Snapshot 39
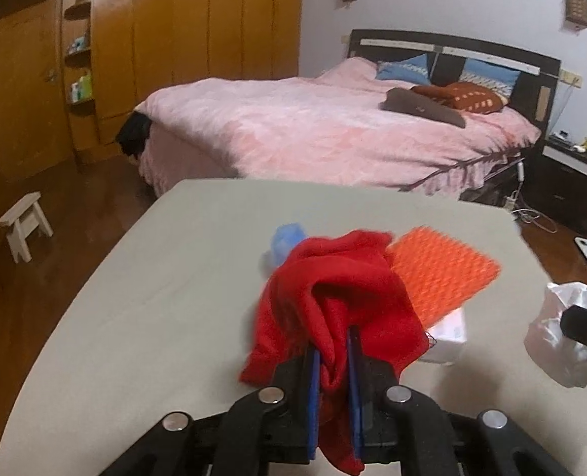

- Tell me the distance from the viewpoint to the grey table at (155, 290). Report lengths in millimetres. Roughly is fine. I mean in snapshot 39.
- Roughly 301 mm from the viewpoint.
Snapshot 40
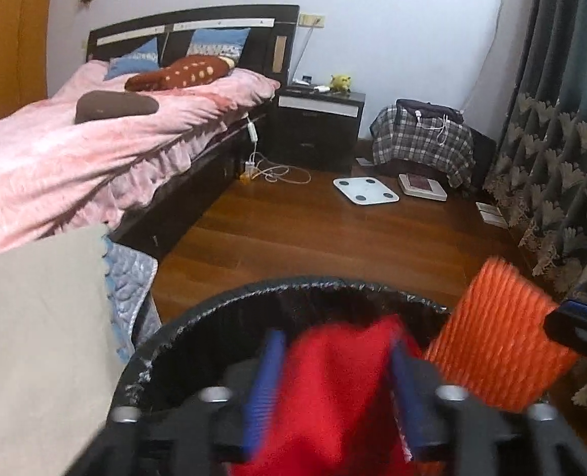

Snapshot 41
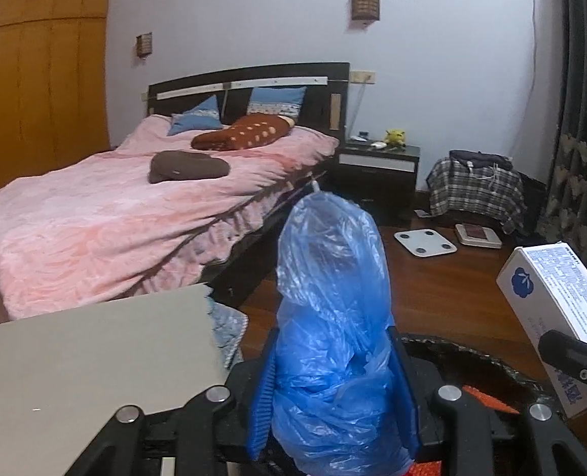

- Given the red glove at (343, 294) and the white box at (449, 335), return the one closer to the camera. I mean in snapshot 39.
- The red glove is closer to the camera.
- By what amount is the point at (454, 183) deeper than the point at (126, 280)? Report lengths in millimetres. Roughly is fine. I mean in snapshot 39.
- Roughly 651 mm farther from the camera.
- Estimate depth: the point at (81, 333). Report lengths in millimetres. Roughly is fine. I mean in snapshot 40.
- Its depth is about 238 mm.
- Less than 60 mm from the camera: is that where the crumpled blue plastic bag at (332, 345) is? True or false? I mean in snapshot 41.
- False.
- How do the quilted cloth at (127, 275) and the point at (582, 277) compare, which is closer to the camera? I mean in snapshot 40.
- The quilted cloth at (127, 275) is closest.
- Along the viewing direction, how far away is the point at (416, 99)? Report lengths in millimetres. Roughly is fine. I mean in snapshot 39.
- 1053 mm.
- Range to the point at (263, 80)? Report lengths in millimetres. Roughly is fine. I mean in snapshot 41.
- I'd say 2107 mm.
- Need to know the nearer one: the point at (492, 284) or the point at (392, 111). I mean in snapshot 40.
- Going with the point at (492, 284).
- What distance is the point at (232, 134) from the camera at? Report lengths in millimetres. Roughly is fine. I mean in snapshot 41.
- Close to 1594 mm.
